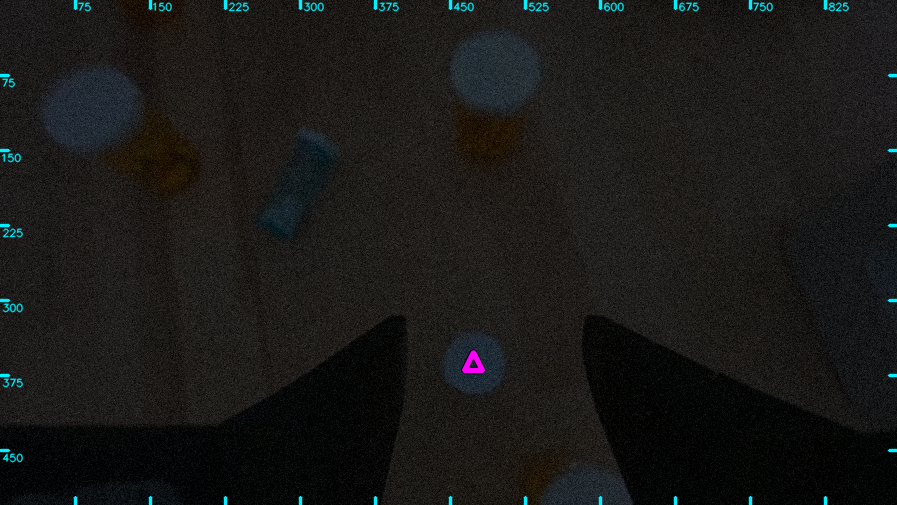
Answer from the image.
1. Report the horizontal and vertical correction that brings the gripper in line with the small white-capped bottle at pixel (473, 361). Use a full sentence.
Getting the TCP in line with the small white-capped bottle at pixel (473, 361) takes 0.0 centimetres left and 5.6 centimetres down.
